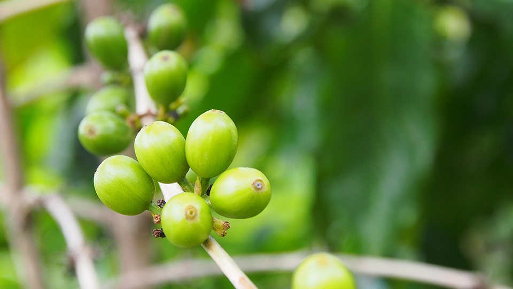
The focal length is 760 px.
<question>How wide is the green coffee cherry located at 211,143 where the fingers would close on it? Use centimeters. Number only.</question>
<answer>1.1</answer>
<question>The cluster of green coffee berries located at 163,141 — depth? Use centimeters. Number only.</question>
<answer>16.7</answer>
